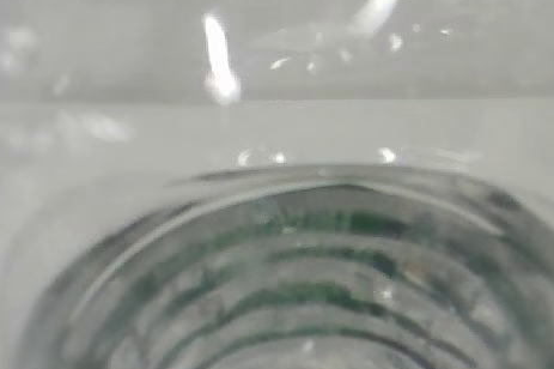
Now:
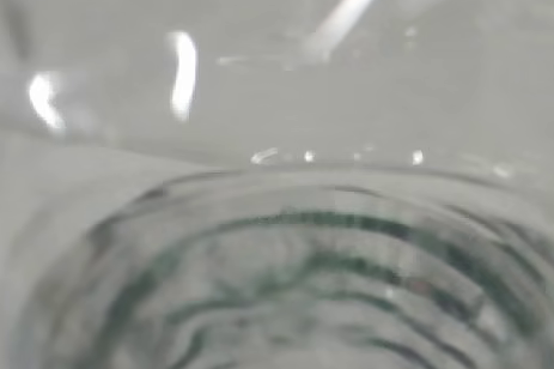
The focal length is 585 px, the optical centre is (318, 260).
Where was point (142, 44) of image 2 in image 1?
out of view
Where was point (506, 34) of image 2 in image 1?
out of view
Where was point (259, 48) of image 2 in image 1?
out of view
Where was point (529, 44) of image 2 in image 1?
out of view
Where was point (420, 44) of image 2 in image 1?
out of view
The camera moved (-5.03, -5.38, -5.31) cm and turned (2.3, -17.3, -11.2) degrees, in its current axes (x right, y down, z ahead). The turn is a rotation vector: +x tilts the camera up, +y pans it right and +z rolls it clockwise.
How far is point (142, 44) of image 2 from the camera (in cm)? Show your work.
In image 1: out of view, so can't triangulate
Estimated depth ≈ 33.1 cm
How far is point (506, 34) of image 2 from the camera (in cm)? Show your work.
In image 1: out of view, so can't triangulate
Estimated depth ≈ 33.4 cm
